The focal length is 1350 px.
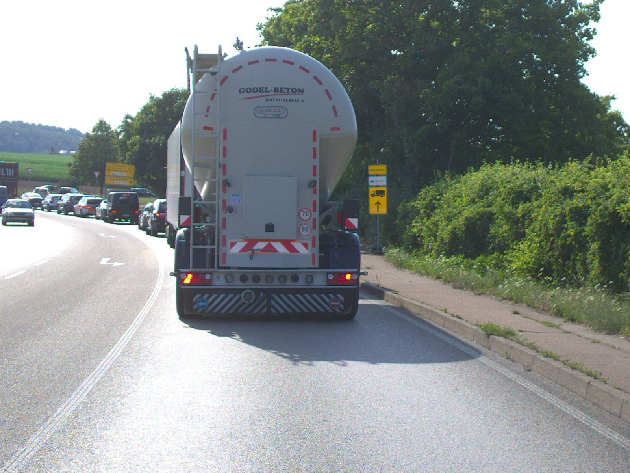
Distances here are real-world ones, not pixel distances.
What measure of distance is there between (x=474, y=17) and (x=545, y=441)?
36.9 metres

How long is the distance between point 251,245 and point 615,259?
5673mm

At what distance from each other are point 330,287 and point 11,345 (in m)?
4.80

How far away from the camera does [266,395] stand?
11043 mm

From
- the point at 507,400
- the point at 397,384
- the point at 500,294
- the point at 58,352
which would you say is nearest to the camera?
the point at 507,400

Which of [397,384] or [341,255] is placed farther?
[341,255]

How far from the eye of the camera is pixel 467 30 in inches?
1749

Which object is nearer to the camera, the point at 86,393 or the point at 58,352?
the point at 86,393

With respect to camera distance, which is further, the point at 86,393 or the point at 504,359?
the point at 504,359

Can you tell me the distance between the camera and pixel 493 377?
41.2 feet

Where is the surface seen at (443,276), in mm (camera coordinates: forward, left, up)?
(28704, -2727, -853)

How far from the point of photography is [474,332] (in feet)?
54.3

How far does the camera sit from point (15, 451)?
8401mm

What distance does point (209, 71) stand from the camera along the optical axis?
18.2 meters

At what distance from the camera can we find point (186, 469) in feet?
26.3

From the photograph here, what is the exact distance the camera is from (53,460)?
8204mm

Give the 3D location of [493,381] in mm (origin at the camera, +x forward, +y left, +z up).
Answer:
(12264, -1625, -1313)

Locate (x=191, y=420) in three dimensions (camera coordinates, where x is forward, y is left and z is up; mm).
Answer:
(9809, 893, -1324)

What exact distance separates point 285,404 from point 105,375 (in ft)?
7.80

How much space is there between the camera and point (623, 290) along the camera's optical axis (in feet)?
65.4

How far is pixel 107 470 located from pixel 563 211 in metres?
16.6

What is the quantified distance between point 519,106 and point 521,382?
31.1m

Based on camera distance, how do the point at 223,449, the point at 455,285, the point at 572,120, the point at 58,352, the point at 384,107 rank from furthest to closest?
the point at 384,107 > the point at 572,120 > the point at 455,285 > the point at 58,352 > the point at 223,449
